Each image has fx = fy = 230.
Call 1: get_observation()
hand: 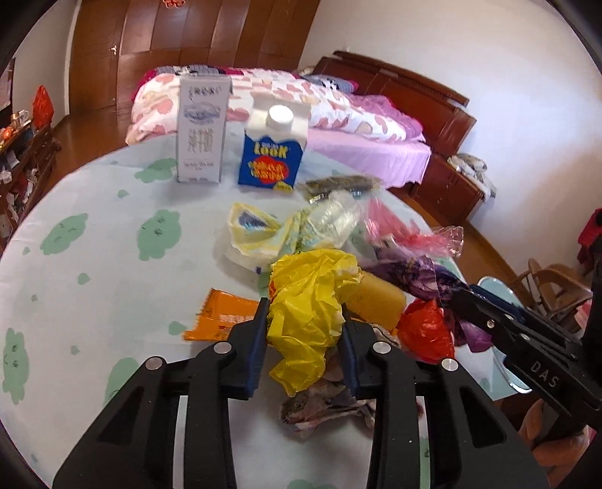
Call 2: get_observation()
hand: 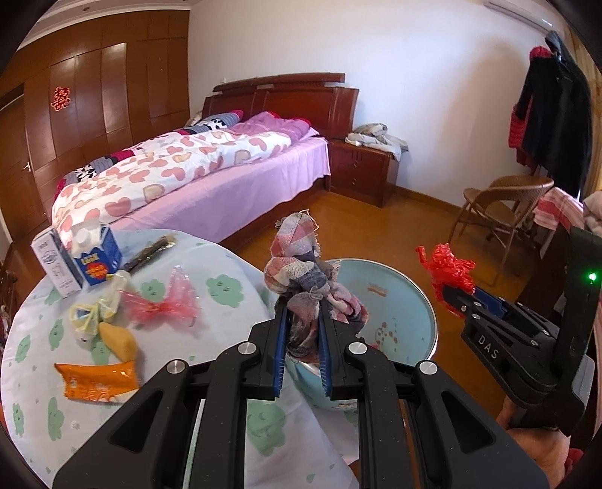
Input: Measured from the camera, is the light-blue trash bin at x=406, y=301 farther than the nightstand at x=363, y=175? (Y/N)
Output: N.
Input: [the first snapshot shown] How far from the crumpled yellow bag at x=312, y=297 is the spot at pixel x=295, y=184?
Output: ~23.7 centimetres.
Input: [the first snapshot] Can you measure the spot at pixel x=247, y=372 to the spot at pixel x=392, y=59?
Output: ~293.3 centimetres.
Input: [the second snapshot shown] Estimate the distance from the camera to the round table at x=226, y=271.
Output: ~33.1 centimetres.
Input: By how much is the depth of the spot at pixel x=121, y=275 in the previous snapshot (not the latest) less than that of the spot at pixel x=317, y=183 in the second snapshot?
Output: 177.0 centimetres.
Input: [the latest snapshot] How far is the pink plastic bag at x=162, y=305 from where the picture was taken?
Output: ~25.1 centimetres.
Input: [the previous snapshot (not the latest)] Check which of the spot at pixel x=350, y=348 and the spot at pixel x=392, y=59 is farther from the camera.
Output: The spot at pixel x=392, y=59.
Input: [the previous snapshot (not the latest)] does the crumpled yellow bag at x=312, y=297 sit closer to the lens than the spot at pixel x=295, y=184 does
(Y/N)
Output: Y.
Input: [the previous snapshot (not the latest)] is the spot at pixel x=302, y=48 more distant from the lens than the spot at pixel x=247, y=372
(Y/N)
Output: Y.
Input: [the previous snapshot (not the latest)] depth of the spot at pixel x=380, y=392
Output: ~6.2 centimetres.
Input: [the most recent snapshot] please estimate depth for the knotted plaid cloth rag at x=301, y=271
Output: ~10.8 centimetres.
